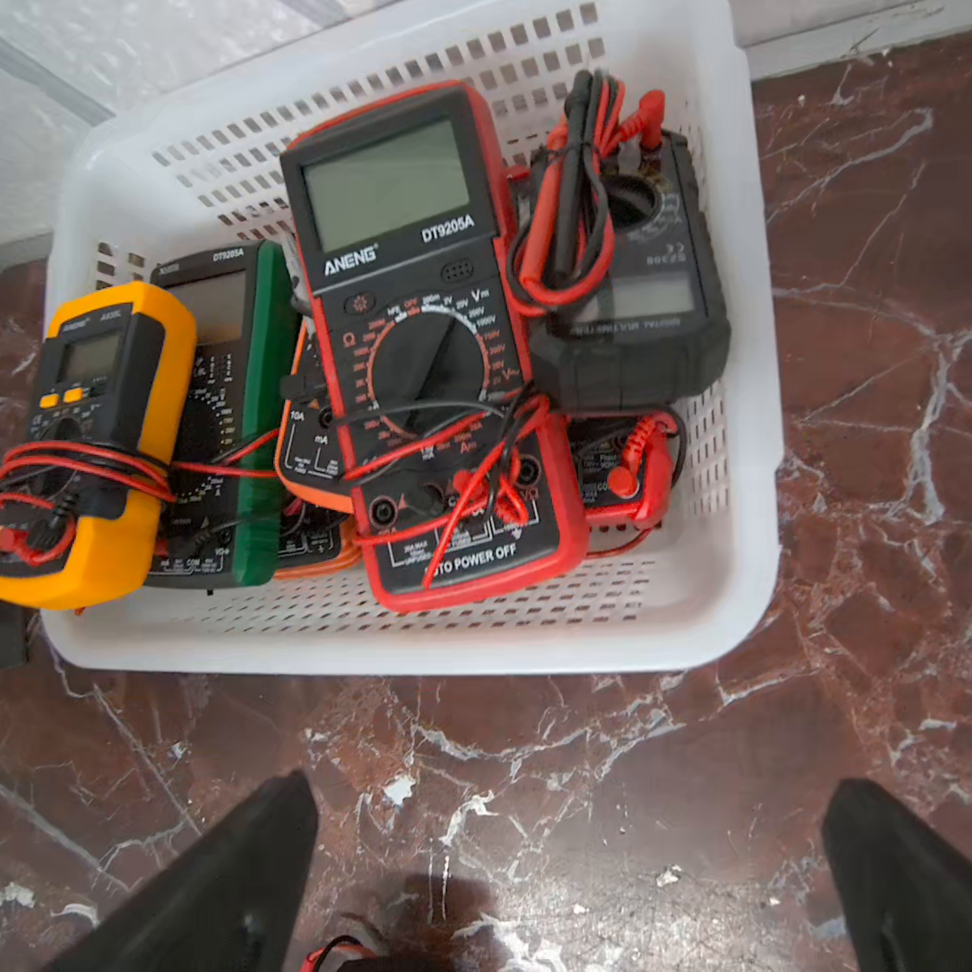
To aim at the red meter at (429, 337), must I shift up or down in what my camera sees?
up

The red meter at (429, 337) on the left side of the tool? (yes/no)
Yes.

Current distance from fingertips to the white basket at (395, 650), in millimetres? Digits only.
139

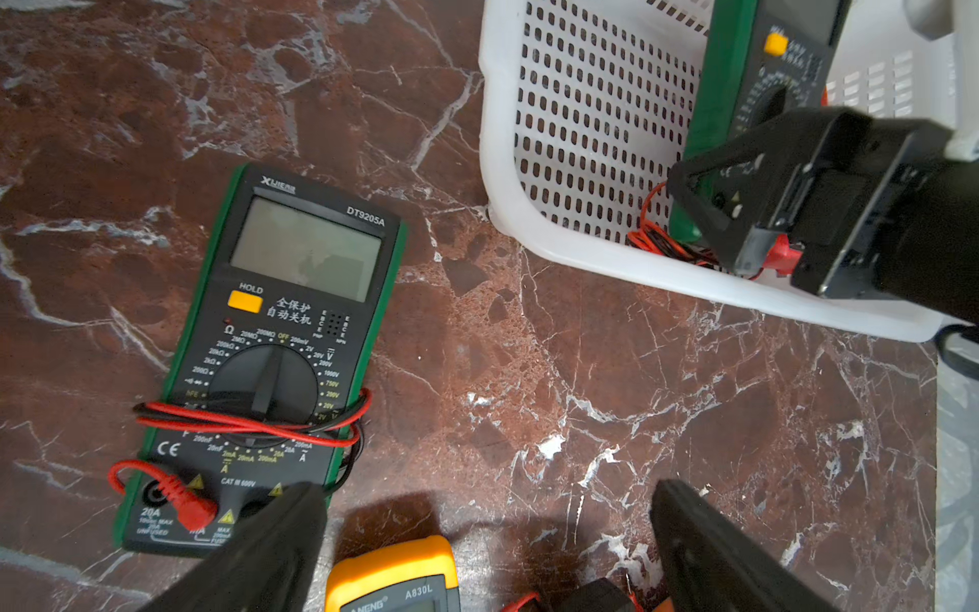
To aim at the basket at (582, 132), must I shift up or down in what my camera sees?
up

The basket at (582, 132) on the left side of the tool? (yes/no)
No.

